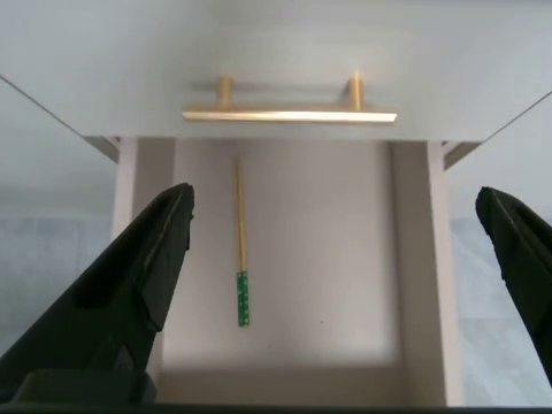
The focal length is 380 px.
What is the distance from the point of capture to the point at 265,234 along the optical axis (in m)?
0.537

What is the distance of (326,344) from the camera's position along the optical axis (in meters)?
0.498

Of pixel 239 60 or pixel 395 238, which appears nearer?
pixel 239 60

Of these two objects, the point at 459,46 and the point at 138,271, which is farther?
the point at 459,46

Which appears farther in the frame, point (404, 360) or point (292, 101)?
point (404, 360)

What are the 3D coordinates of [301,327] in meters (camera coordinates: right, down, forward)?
(0.036, 0.161, 0.505)

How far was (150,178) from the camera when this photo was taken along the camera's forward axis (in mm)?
460

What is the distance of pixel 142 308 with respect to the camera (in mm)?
86

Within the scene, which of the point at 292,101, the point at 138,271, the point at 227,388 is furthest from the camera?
the point at 227,388

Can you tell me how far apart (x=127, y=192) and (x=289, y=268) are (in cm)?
23.2

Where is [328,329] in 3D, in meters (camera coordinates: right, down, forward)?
(0.071, 0.165, 0.503)

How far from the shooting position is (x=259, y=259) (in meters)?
0.528

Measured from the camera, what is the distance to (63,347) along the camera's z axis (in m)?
0.067

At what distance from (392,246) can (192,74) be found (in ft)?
1.225

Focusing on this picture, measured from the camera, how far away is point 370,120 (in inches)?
10.92

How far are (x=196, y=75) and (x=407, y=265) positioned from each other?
0.358 m

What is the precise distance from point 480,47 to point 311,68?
4.74 inches

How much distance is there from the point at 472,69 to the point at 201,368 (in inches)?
17.97

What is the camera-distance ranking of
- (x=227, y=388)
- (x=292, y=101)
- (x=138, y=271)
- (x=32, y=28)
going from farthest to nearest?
1. (x=227, y=388)
2. (x=292, y=101)
3. (x=32, y=28)
4. (x=138, y=271)

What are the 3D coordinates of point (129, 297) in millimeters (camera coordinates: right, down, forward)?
(-30, 18, 80)

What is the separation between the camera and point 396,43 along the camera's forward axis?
0.247 m

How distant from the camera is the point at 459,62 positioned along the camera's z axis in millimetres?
269

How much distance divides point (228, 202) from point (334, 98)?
10.69 inches
